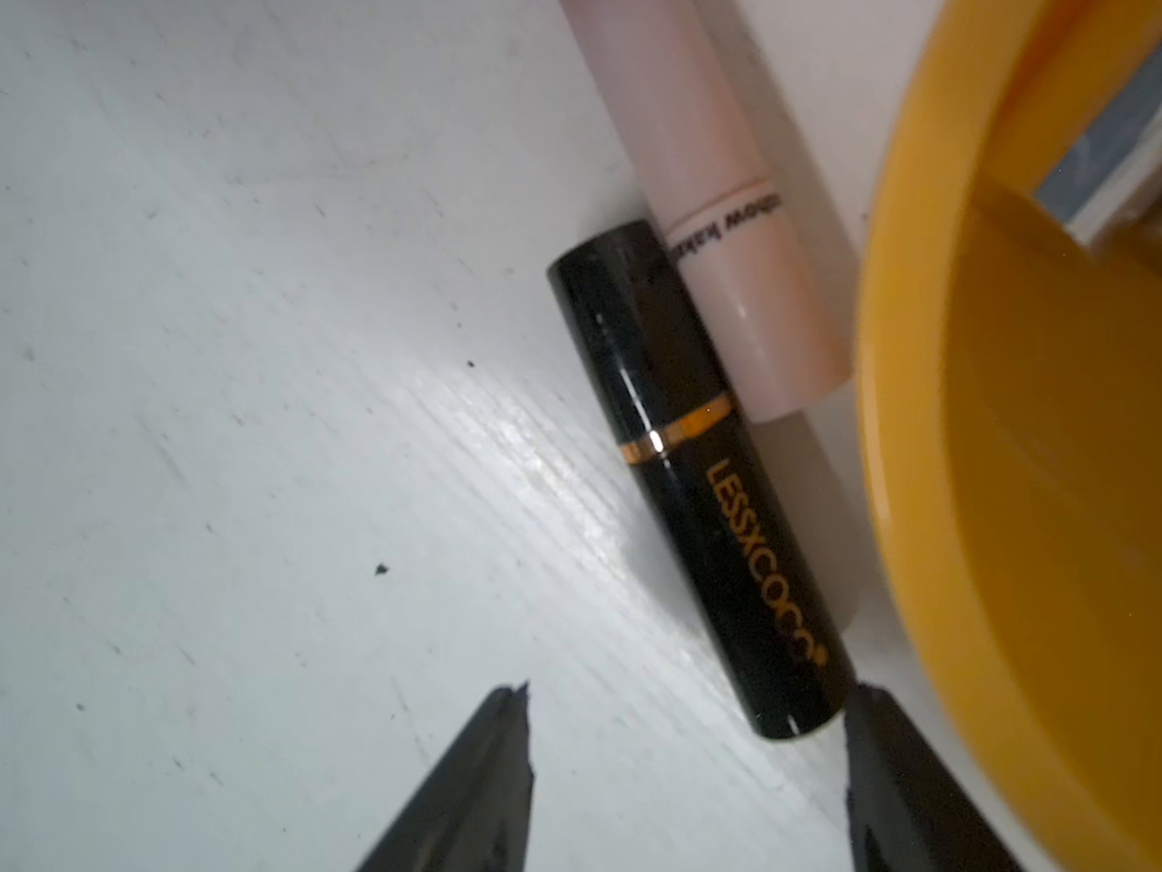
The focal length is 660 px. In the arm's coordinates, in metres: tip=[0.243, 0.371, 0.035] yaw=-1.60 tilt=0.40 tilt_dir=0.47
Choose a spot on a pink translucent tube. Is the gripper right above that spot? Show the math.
Pink translucent tube: pixel (725, 228)
Spot straight below the gripper: (708, 624)
Offset right in the image ≈ 0.004 m
Offset up in the image ≈ 0.067 m
Image right, in the arm's axes = (cos(yaw), sin(yaw)) = (cos(-1.60), sin(-1.60)) = (-0.029, -1.000)
Image up, in the arm's axes = (-sin(yaw), cos(yaw)) = (1.000, -0.029)
Move = offset right * image right + offset up * image up = 0.004 * (-0.029, -1.000) + 0.067 * (1.000, -0.029) = (0.067, -0.006) m
Target = tip + move = (0.243, 0.371) + (0.067, -0.006) = (0.310, 0.365) m
Distance to move = sqrt(0.067^2 + (-0.006)^2) = 0.067 m
Lined up (within 0.02 m)? 0.067 >= 0.02, so no
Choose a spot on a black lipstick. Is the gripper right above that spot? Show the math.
Black lipstick: pixel (653, 367)
Spot straight below the gripper: (708, 624)
Offset right in the image ≈ -0.006 m
Offset up in the image ≈ 0.047 m
Image right, in the arm's axes = (cos(yaw), sin(yaw)) = (cos(-1.60), sin(-1.60)) = (-0.029, -1.000)
Image up, in the arm's axes = (-sin(yaw), cos(yaw)) = (1.000, -0.029)
Move = offset right * image right + offset up * image up = -0.006 * (-0.029, -1.000) + 0.047 * (1.000, -0.029) = (0.047, 0.005) m
Target = tip + move = (0.243, 0.371) + (0.047, 0.005) = (0.290, 0.376) m
Distance to move = sqrt(0.047^2 + 0.005^2) = 0.047 m
Lined up (within 0.02 m)? 0.047 >= 0.02, so no
